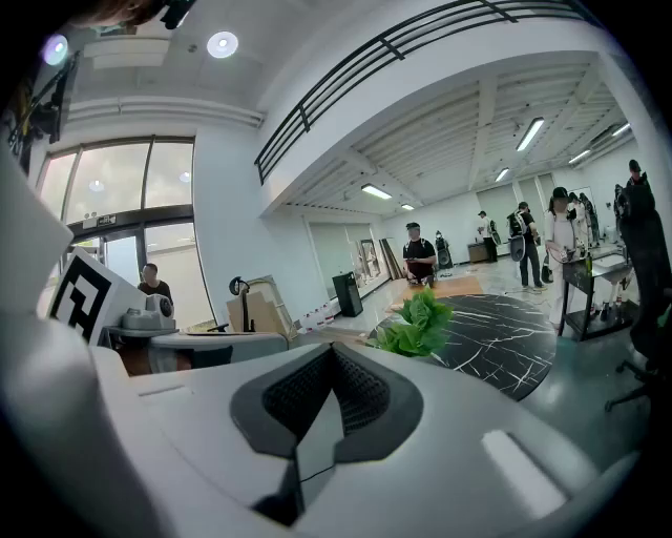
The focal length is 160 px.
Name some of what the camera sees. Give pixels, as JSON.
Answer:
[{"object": "plant", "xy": [417, 319]}, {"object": "table", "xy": [515, 340]}]

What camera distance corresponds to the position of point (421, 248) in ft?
7.131

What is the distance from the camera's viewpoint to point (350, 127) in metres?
1.310

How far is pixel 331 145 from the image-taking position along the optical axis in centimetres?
149.8

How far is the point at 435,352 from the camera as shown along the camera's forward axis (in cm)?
47.8

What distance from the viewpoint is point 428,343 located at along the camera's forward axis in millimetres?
353

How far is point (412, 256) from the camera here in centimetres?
227.8

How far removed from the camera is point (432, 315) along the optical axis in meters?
0.388
